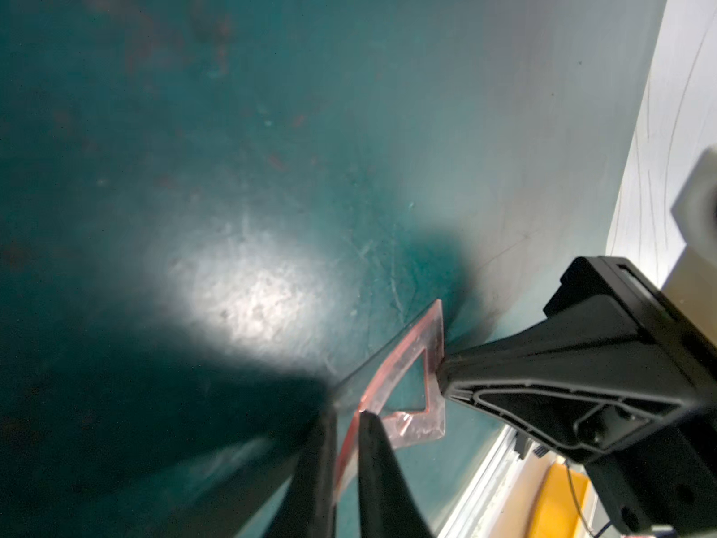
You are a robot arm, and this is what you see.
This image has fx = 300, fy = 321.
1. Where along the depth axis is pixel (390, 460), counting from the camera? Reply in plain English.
Roughly 7.4 cm from the viewpoint.
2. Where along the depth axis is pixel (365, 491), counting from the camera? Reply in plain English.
Roughly 6.9 cm from the viewpoint.
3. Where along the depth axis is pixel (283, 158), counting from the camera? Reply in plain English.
Roughly 6.5 cm from the viewpoint.
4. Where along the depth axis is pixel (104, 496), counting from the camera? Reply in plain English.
Roughly 5.5 cm from the viewpoint.
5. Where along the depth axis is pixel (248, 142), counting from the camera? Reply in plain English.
Roughly 5.9 cm from the viewpoint.
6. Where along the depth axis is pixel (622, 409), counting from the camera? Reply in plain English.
Roughly 12.1 cm from the viewpoint.
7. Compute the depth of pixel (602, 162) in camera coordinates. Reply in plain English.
Looks like 32.4 cm.
